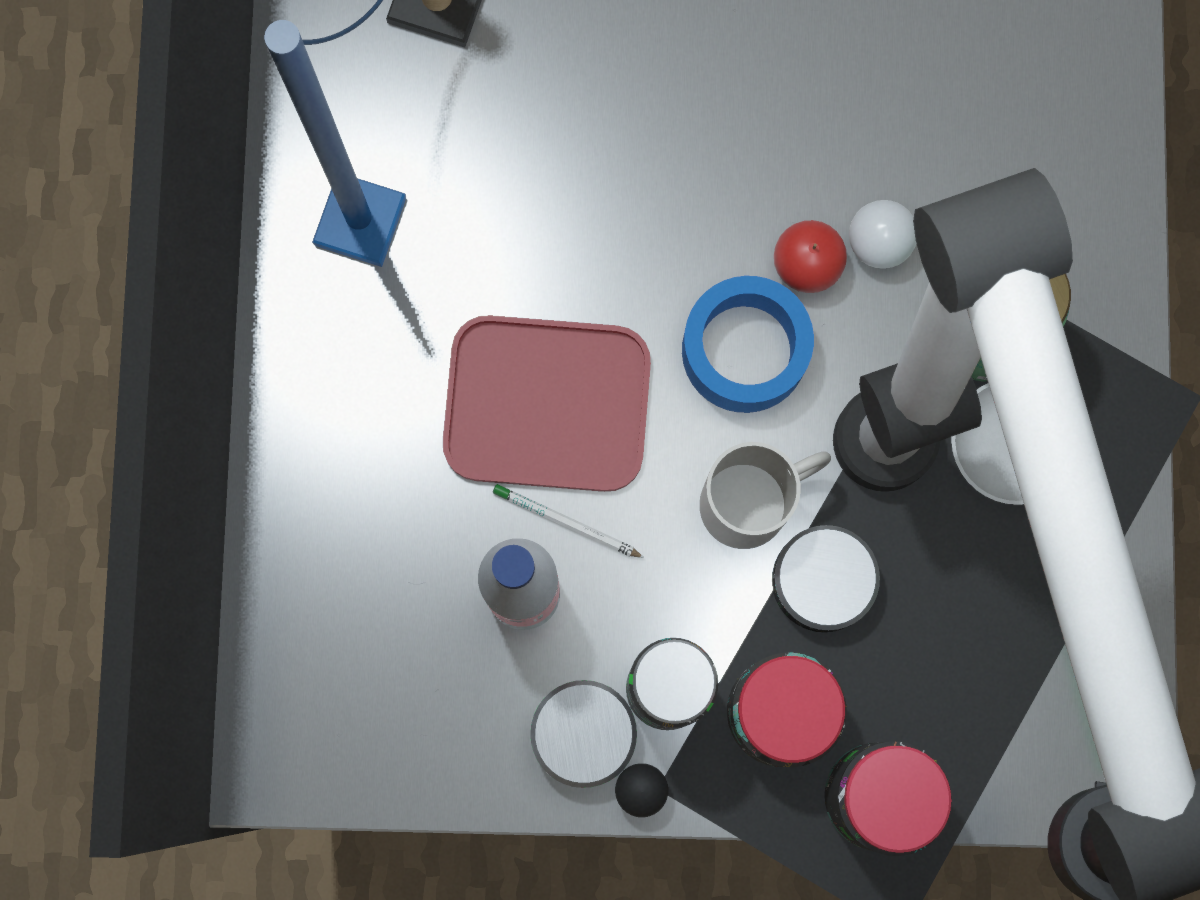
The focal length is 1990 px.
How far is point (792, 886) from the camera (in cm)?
248.7
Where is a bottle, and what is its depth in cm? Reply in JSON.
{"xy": [519, 583], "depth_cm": 140.2}
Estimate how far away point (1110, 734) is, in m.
1.147
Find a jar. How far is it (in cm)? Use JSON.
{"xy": [787, 710], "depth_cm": 152.4}
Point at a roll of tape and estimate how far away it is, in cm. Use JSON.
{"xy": [763, 300], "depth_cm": 163.7}
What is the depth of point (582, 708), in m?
1.583
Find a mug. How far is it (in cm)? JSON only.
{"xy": [753, 493], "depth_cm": 164.1}
